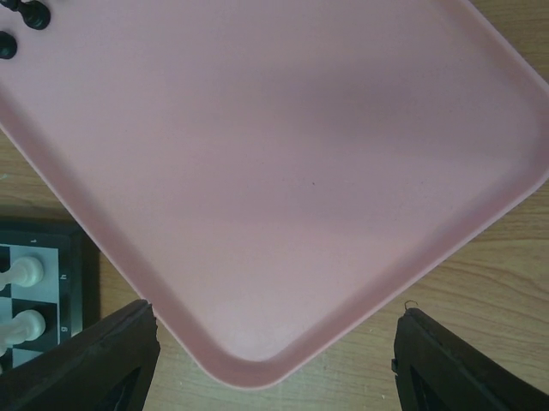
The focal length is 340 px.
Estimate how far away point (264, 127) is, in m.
0.18
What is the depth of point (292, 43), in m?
0.17
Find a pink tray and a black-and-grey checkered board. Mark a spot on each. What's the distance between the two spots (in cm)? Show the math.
Pink tray: pixel (273, 162), depth ≈ 18.3 cm
Black-and-grey checkered board: pixel (40, 297), depth ≈ 19.7 cm
Offset across the image ≈ 15.9 cm
Depth offset = 19.7 - 18.3 = 1.4 cm
Straight-line distance = √(offset across the image² + depth offset²) = √(15.9² + 1.4²) = 16.0 cm
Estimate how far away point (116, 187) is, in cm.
19.9
